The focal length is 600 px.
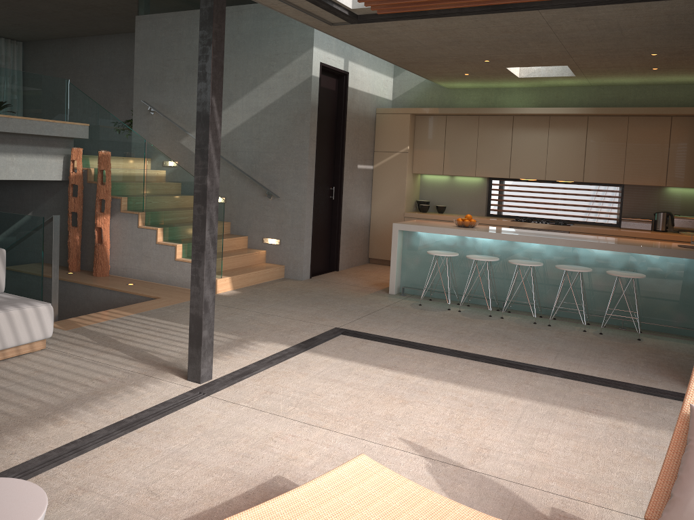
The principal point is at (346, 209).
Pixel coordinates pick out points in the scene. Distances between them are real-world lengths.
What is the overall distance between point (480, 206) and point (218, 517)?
7.68 meters

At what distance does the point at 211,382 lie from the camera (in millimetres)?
4184

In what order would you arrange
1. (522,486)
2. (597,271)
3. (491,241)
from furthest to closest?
(491,241) → (597,271) → (522,486)

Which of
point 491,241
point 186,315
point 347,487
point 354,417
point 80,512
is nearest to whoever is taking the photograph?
point 347,487

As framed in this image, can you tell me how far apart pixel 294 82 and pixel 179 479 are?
6006 millimetres

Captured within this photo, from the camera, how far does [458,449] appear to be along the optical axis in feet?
11.2

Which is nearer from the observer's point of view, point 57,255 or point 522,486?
point 522,486

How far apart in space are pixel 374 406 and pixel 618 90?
6739 mm

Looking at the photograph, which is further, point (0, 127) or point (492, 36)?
point (0, 127)

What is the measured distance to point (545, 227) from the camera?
8.61 meters

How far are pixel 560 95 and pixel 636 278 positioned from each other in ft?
11.9

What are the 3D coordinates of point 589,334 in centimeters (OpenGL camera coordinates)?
(245, -126, -604)

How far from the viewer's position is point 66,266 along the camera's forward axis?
8.29 m

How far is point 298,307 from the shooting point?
660 cm

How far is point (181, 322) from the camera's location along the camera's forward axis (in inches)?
225

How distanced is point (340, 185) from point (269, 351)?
432cm

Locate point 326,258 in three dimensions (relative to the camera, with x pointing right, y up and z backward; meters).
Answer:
(-0.31, -0.74, -8.99)

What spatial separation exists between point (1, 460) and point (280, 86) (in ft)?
19.9

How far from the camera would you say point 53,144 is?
309 inches

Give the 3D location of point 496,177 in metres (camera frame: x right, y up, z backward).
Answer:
(2.29, 0.49, -9.17)

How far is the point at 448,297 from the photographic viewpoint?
6.84m

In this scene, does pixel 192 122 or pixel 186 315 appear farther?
pixel 192 122

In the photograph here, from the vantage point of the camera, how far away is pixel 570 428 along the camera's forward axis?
3772 millimetres
